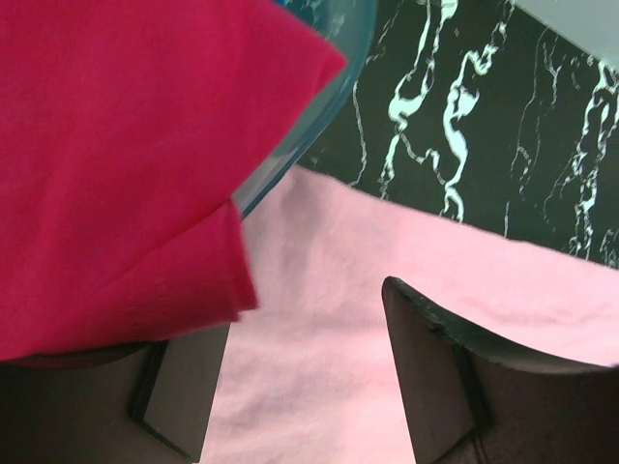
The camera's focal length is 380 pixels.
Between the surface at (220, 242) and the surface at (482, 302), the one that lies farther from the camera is the surface at (482, 302).
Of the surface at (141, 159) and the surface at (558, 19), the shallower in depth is the surface at (141, 159).
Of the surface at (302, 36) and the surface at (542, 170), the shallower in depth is the surface at (302, 36).
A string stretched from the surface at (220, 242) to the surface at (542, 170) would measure 25.0 centimeters.
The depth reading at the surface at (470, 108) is 24.2 centimeters.
